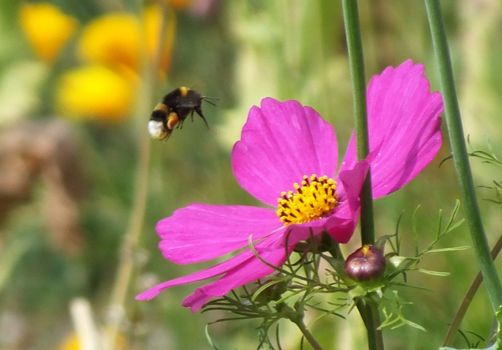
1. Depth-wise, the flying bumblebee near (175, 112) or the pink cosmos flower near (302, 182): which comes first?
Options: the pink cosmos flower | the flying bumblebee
the pink cosmos flower
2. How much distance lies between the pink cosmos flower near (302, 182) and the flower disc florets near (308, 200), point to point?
1.0 centimetres
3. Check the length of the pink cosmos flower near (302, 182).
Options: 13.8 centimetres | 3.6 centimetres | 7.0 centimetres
7.0 centimetres
